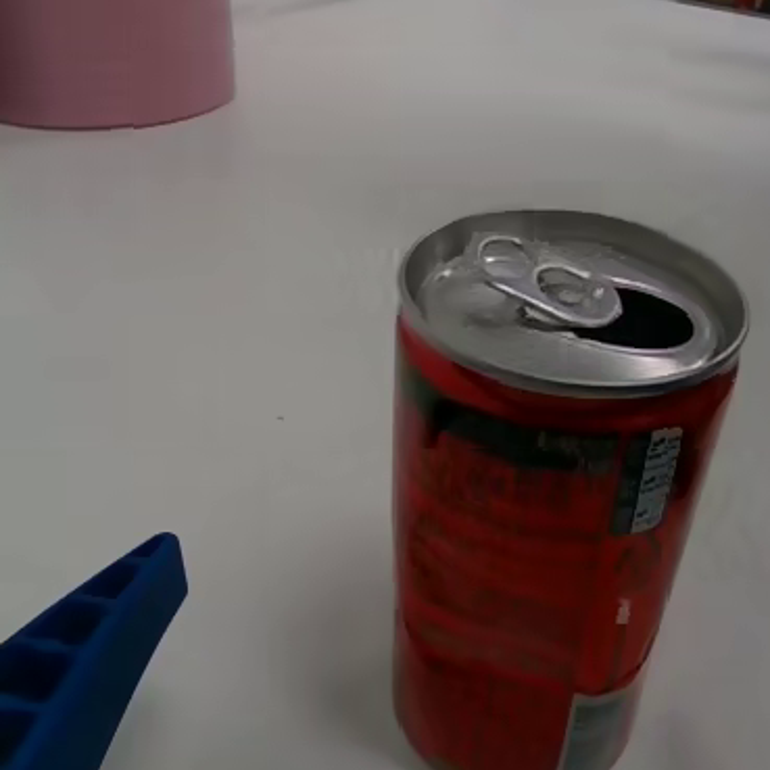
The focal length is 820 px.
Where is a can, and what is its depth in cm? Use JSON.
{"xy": [551, 524], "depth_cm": 11.6}
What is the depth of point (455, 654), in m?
0.138
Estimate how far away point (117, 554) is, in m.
0.200
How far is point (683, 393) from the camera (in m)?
0.109
